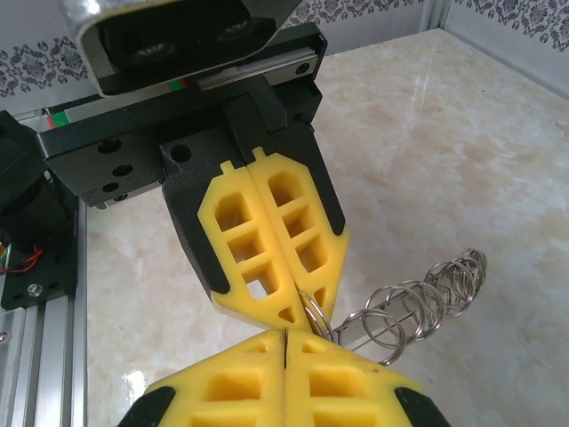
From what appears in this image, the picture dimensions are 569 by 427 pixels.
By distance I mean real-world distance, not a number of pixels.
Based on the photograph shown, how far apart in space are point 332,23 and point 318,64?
2.135 ft

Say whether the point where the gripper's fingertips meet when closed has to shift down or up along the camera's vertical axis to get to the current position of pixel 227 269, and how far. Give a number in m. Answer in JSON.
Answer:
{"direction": "up", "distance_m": 0.020}

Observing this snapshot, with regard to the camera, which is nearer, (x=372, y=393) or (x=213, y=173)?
(x=372, y=393)

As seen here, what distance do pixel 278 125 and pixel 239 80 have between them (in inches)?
0.78

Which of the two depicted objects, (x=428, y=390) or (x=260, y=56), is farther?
(x=428, y=390)

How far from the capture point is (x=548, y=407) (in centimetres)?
27.0

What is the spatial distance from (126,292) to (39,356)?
0.304 ft

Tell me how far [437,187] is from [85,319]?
16.52 inches

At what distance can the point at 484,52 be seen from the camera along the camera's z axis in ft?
2.173

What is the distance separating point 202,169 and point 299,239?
0.038 metres

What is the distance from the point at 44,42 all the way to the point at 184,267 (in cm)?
46.1

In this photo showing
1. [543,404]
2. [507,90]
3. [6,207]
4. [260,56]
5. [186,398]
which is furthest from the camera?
[507,90]

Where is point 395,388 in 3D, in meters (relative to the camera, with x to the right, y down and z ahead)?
(0.020, 0.031, 0.064)

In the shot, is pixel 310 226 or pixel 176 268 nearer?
pixel 310 226

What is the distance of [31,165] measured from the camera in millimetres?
337

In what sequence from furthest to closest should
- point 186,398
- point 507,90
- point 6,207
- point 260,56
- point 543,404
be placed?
point 507,90, point 6,207, point 543,404, point 260,56, point 186,398

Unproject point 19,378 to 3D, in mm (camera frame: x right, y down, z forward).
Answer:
(-240, 145, 312)

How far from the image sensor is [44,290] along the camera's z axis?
360mm

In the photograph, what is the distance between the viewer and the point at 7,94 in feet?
1.906

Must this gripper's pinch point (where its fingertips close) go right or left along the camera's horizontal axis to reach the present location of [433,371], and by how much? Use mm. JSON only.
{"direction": "right", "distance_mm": 125}

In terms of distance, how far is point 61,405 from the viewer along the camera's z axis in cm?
29.6

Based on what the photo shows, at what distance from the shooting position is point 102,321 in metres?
0.342

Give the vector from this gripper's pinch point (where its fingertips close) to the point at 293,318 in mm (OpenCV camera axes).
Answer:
(2, -2, 21)

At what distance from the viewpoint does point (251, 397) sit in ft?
0.242

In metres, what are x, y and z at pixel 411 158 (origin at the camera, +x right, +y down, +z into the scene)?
(0.169, -0.078, 0.466)

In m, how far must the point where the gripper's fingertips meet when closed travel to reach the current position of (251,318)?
0.019

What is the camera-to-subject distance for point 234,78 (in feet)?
0.383
